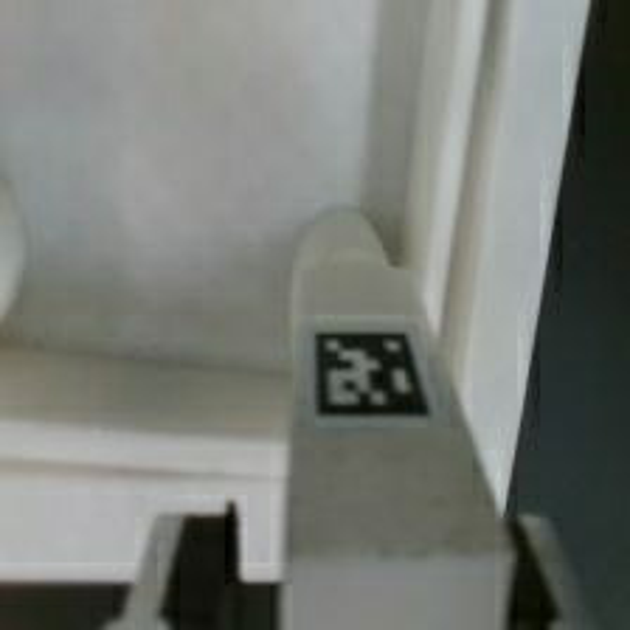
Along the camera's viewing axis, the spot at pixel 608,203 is 0.158 m out.
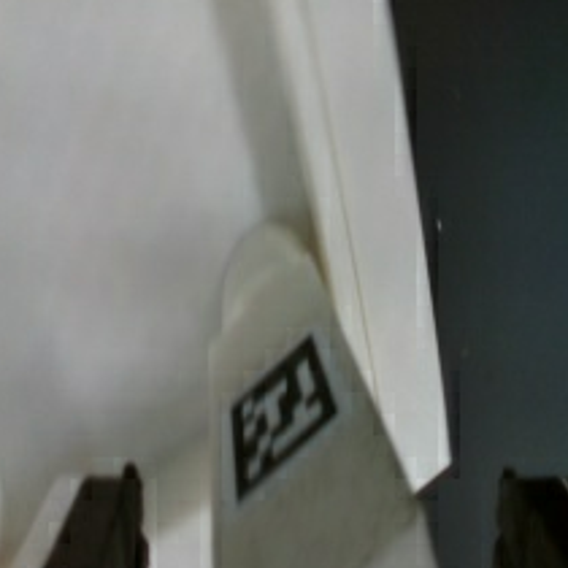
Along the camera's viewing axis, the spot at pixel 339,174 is 0.119 m out.
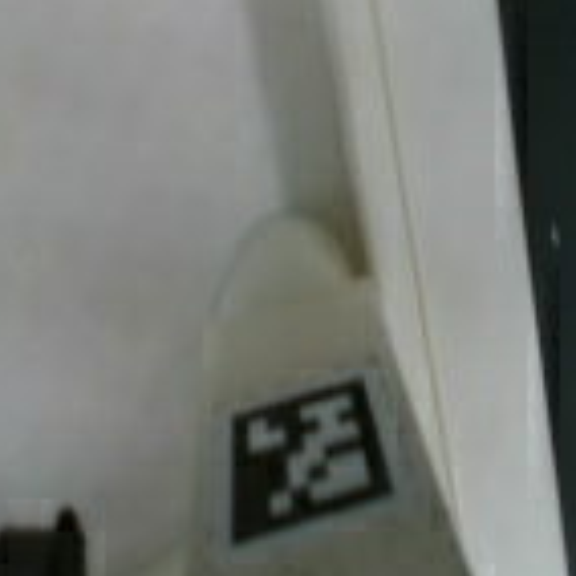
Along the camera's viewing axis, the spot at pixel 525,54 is 0.143 m out.
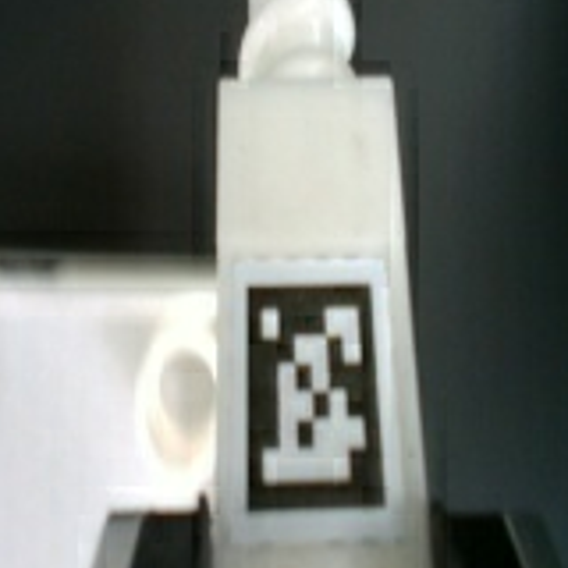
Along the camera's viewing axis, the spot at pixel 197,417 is 0.225 m out.
